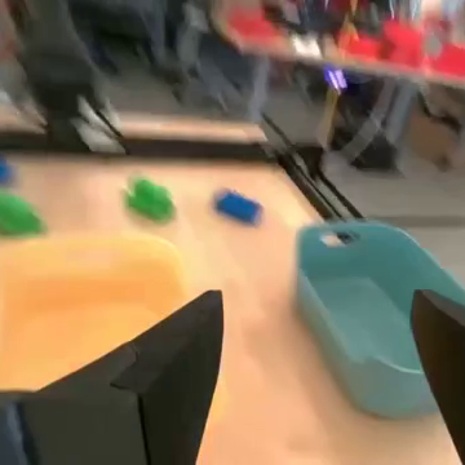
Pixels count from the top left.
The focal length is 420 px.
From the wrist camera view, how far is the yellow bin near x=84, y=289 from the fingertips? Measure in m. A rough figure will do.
Looks like 0.32 m.
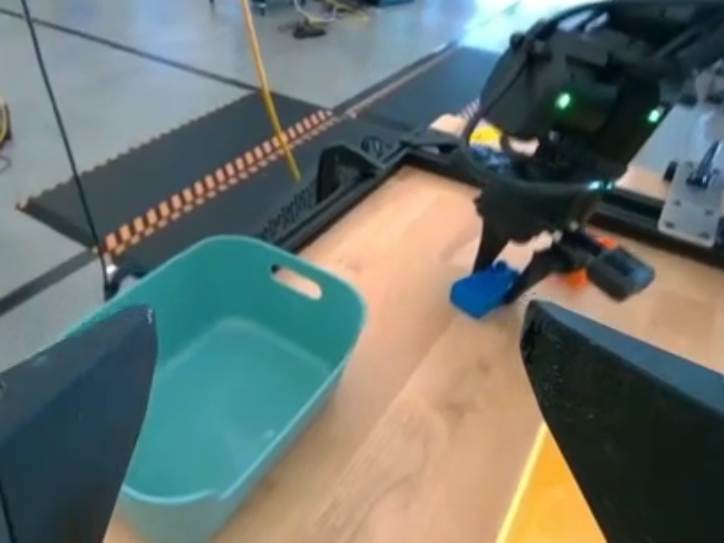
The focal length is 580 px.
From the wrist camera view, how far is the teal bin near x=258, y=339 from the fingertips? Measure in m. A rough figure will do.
Looks like 0.36 m.
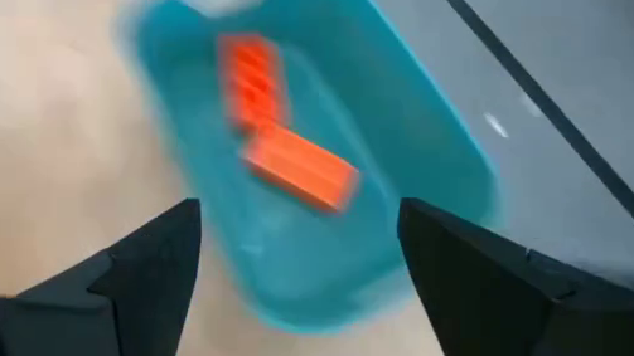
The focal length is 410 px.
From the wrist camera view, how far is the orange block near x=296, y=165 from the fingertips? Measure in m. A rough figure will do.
Looks like 0.15 m.
